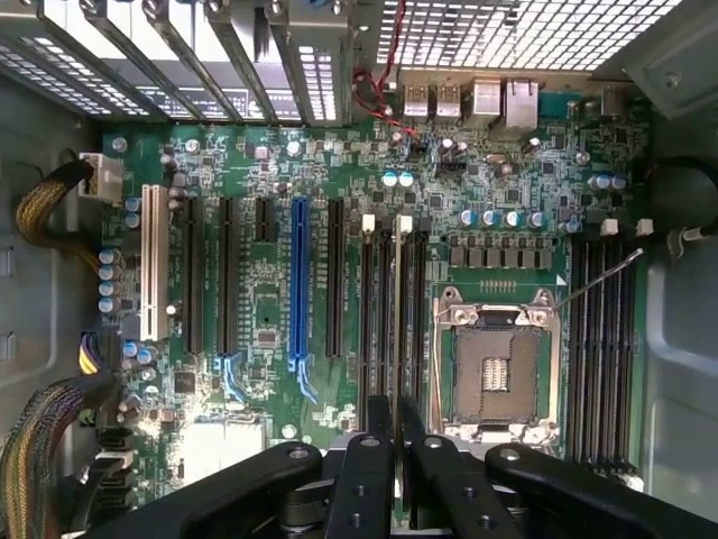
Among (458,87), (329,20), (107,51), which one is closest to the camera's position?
(329,20)

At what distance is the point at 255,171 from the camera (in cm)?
25.6

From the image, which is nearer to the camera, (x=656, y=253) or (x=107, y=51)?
(x=107, y=51)

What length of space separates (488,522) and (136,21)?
0.18 metres

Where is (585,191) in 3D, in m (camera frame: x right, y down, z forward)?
(0.135, -0.049, 0.260)

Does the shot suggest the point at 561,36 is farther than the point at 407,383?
No

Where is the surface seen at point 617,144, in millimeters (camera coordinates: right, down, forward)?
(155, -78, 261)

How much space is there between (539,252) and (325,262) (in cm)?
12.3

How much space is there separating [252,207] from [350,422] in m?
0.14

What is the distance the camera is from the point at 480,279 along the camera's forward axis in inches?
10.22

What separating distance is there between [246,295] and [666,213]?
9.65 inches

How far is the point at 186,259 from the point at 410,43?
16.1cm

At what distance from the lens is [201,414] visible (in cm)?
25.8

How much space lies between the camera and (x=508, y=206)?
259 mm

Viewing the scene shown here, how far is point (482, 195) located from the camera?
25.9cm

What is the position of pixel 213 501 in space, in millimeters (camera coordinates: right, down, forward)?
(-27, 42, 80)

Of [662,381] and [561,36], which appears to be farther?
[662,381]

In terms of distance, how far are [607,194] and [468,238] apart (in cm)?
8.8

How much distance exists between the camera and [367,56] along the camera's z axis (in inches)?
8.12

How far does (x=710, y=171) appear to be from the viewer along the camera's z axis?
212 millimetres

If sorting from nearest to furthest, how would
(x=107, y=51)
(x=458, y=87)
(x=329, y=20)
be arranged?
(x=329, y=20), (x=107, y=51), (x=458, y=87)

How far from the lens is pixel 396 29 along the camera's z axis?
0.18 meters

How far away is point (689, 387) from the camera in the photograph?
231mm
